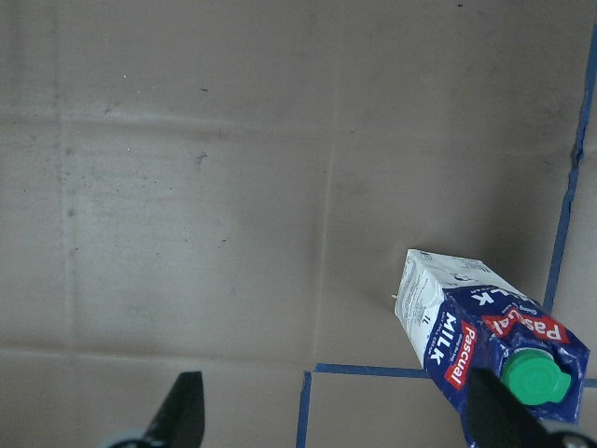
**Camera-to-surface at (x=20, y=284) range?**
Approx. 42.9 centimetres.

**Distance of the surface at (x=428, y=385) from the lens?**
Approx. 45.5 centimetres.

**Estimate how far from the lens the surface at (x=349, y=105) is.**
Approx. 39.8 centimetres.

